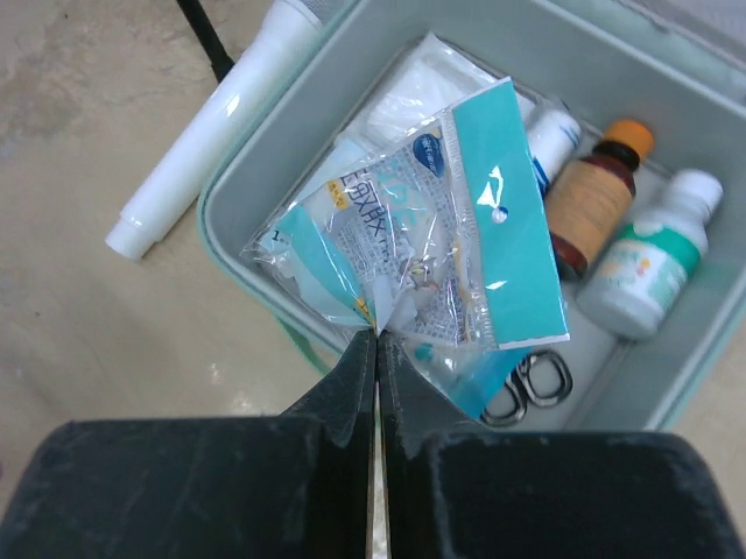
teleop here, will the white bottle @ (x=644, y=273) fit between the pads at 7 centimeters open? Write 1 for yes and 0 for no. 1
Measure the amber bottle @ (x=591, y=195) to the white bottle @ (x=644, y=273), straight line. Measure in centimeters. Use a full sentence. The segment joining the amber bottle @ (x=591, y=195) and the white bottle @ (x=644, y=273) has a length of 5.1 centimeters.
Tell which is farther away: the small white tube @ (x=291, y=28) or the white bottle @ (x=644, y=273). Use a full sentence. Between the white bottle @ (x=644, y=273) and the small white tube @ (x=291, y=28), the one that lies farther from the camera is the small white tube.
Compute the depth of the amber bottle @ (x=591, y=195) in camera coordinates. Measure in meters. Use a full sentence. Along the camera's viewing axis, the amber bottle @ (x=591, y=195) is 0.256 meters out.
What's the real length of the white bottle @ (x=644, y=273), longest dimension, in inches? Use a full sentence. The object referred to as the white bottle @ (x=644, y=273) is roughly 4.2 inches long.
